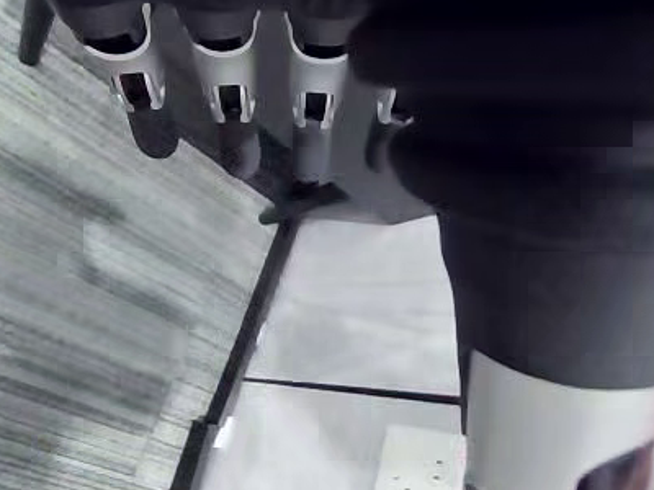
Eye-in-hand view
between the spot at <125, 201> and the spot at <270, 485> which is further from camera
=> spot at <125, 201>
Of the two, the spot at <437, 410> and the spot at <31, 218>, which is closest to the camera?
=> spot at <437, 410>
Need depth of the spot at <90, 481> from the camera. In cm, please.
=> 62
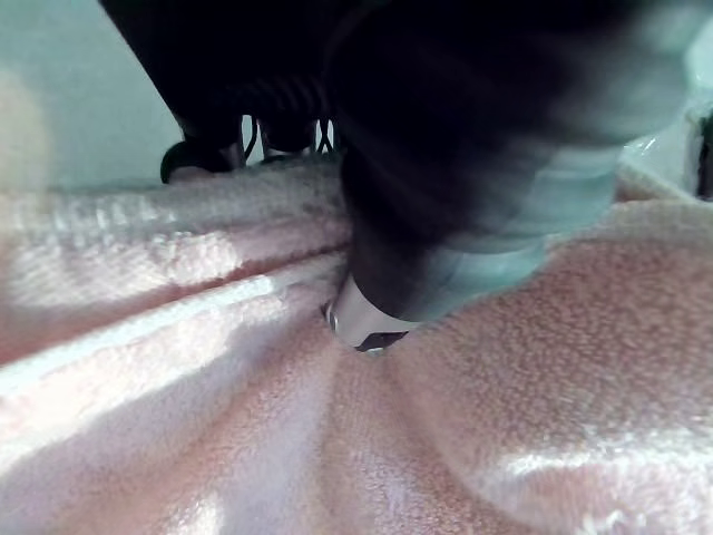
Of the two, the spot at <302, 488> and the spot at <481, 288>, which is closest to the camera?
=> spot at <481, 288>
Need depth of the spot at <359, 386> from the camera. In cm, please.
=> 11
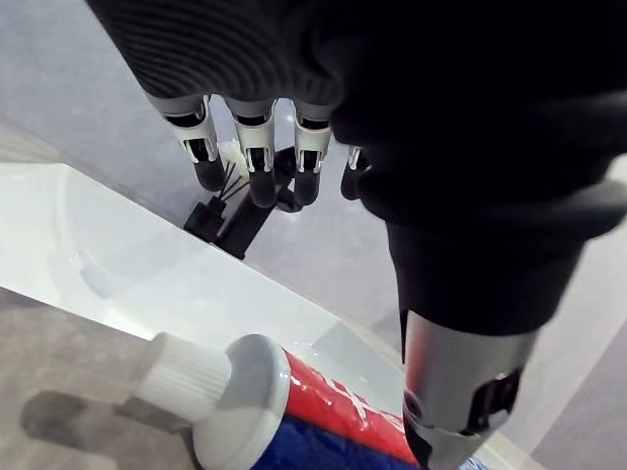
Of the two, the spot at <304, 8> and the spot at <65, 54>, which is closest to the camera?
=> spot at <304, 8>
Need depth of the spot at <188, 191> from the camera. In cm, please.
=> 48
